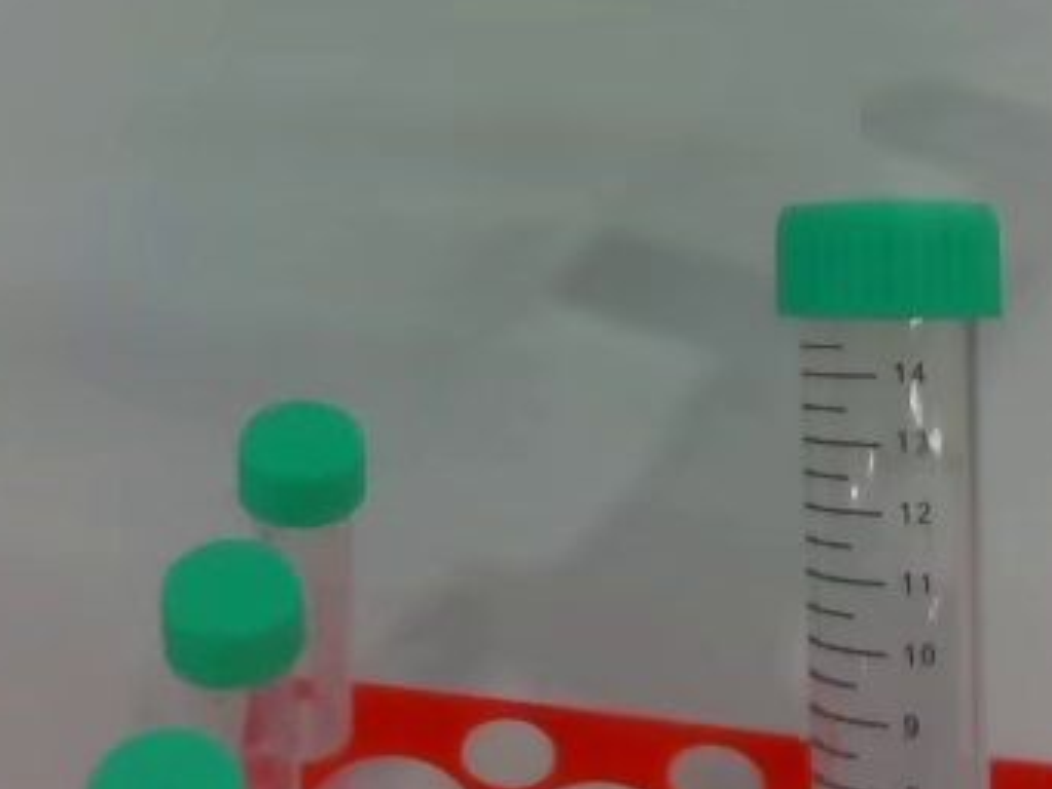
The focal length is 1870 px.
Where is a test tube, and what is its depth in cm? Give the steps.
Position in the image: (229, 602)
Endpoints: (180, 705), (294, 705)
Span in pixels = 294 - 180 = 114 px
Actual span: about 1.7 cm
Depth = focal length * actual span / span in pixels = 1870 * 1.7 / 114 = 27.9 cm
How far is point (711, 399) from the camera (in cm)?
51.0
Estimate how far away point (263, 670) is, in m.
0.270
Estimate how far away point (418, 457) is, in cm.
48.6
